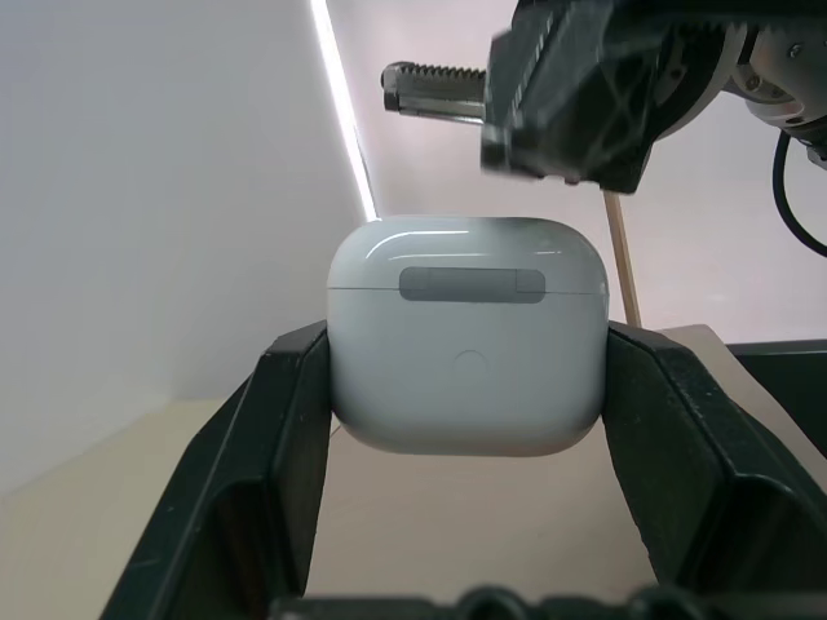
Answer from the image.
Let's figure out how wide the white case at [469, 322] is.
Around 4.8 cm, I'd say.

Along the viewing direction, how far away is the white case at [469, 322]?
8.7 cm from the camera.

